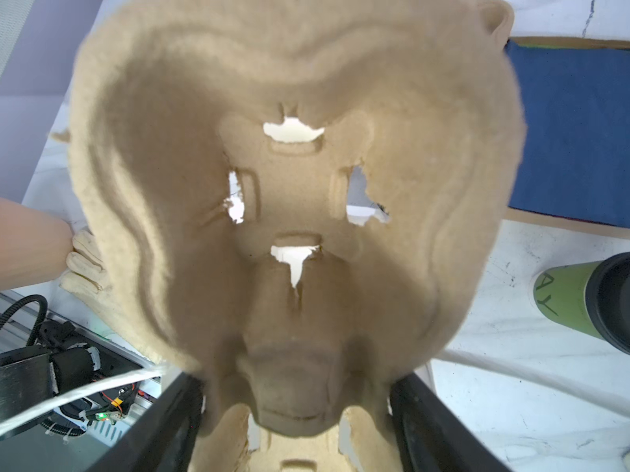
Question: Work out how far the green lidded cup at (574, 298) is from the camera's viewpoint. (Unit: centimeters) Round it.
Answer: 29 centimeters.

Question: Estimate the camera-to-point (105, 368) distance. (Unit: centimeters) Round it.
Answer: 39 centimeters.

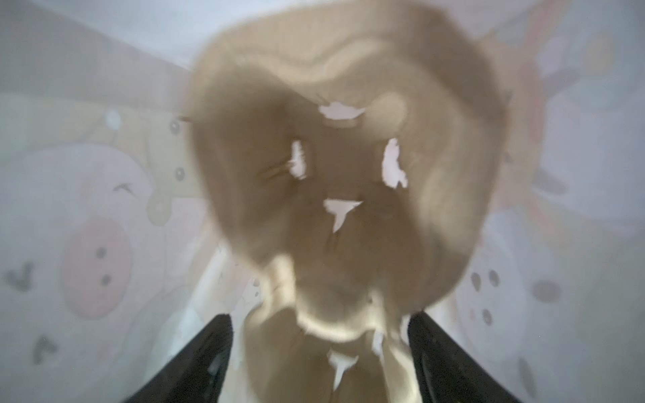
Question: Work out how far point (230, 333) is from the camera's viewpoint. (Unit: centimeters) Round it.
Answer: 10 centimeters.

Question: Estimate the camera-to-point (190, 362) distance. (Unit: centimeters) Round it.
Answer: 7 centimeters.

